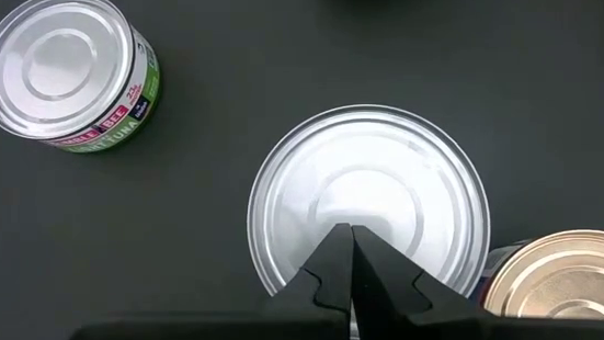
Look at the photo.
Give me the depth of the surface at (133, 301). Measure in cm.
19.4 centimetres from the camera.
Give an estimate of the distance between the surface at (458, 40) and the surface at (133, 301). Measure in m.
I get 0.235 metres.
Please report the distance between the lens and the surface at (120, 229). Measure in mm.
About 204 millimetres from the camera.
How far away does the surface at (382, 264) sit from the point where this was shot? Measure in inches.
That's 3.0 inches.
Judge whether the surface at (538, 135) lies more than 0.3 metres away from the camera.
nope
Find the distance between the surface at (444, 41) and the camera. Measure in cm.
The camera is 20.5 centimetres from the surface at (444, 41).
